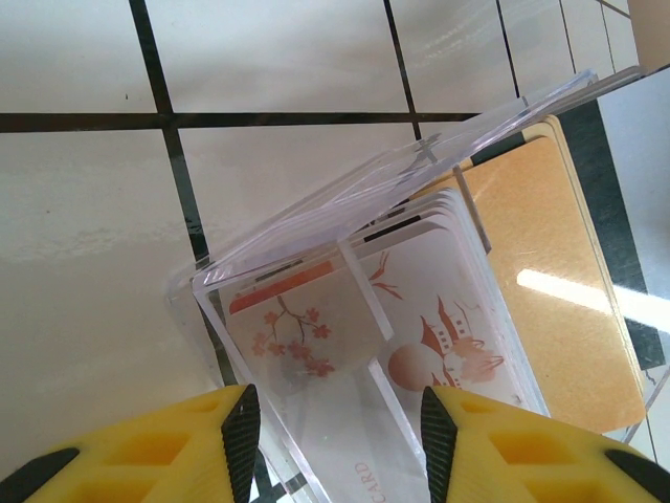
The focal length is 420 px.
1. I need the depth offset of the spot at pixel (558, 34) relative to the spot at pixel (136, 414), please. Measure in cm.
Approx. 19.0cm.
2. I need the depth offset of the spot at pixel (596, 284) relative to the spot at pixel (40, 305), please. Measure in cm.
Approx. 2.3cm.
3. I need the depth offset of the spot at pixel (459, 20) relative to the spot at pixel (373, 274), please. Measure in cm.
Approx. 10.8cm.
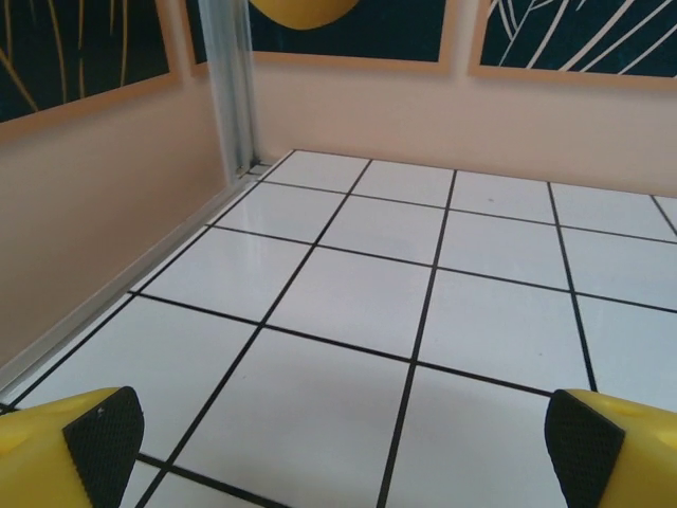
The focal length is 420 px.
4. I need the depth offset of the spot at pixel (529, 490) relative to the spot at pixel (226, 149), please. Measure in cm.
Approx. -32.8cm.
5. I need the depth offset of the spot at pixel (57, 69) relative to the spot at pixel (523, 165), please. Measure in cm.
Approx. -15.8cm.
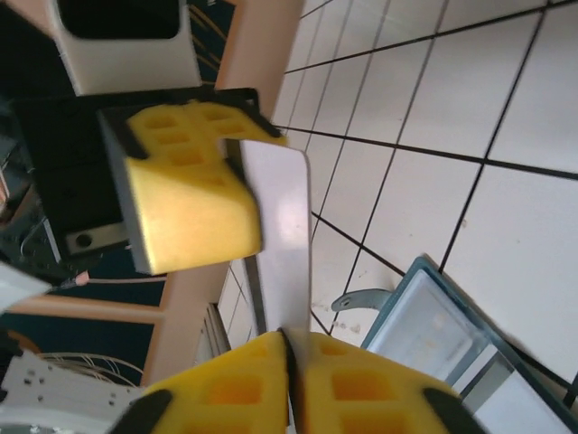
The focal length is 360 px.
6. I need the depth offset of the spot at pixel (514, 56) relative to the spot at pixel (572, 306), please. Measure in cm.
Approx. 5.8cm.
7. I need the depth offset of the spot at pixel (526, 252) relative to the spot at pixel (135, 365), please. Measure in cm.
Approx. -62.6cm.
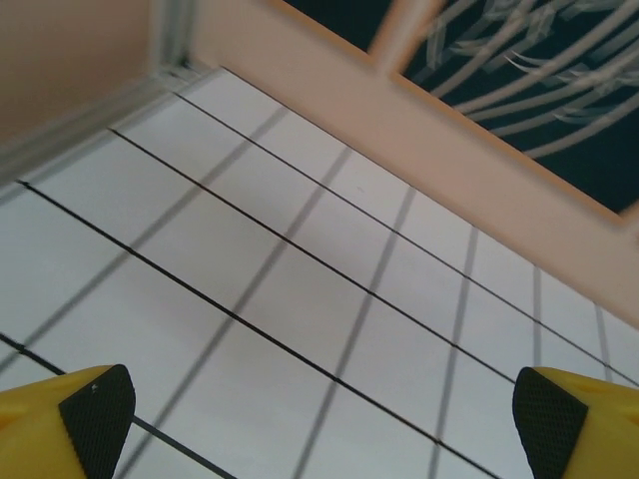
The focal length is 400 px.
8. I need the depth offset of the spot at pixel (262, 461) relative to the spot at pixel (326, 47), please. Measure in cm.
Approx. -19.8cm.
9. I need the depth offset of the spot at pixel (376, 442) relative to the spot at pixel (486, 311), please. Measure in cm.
Approx. -13.6cm.
